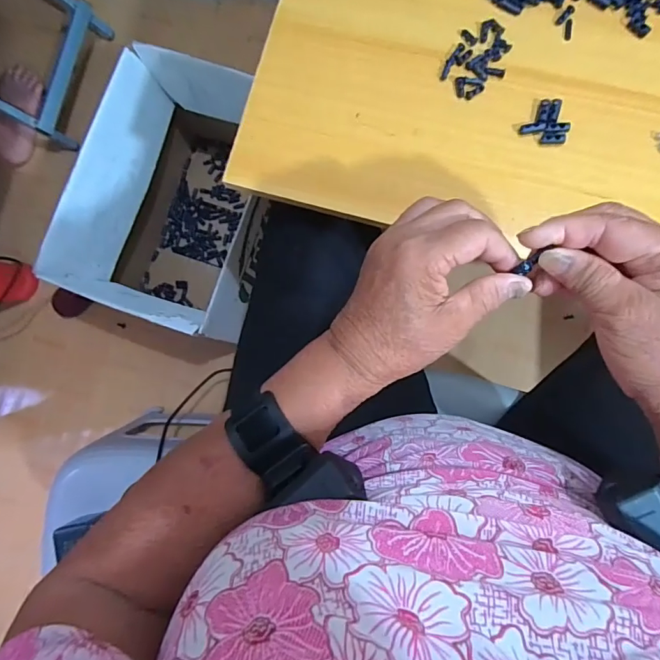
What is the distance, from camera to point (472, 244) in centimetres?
25.5

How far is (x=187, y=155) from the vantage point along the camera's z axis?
95.8 cm

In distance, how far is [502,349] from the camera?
32.01 inches

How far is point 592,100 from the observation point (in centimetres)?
37.7

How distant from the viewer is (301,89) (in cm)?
40.0

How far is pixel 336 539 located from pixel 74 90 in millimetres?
1197

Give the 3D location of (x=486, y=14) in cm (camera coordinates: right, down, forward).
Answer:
(13.8, -27.9, 39.0)

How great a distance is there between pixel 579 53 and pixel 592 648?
1.421 feet

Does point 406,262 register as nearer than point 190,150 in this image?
Yes

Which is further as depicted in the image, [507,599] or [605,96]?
[605,96]

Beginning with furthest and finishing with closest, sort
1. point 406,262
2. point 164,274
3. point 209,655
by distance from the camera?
point 164,274
point 406,262
point 209,655

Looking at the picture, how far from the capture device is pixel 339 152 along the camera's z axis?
39.3cm

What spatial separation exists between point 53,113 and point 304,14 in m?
0.807

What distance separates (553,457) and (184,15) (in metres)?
1.213

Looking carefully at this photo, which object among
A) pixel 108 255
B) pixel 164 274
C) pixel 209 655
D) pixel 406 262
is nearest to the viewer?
pixel 209 655

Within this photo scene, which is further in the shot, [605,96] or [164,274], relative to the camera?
[164,274]

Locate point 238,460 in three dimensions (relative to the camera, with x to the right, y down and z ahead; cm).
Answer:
(-5.5, 7.8, 26.4)

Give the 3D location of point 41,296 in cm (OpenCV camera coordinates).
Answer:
(-61.9, -7.2, 94.7)

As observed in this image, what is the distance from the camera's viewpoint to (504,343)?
0.805 metres

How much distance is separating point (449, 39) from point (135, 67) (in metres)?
0.547

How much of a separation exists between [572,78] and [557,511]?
1.162 ft

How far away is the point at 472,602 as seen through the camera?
0.596 ft

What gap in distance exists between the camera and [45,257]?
2.183ft
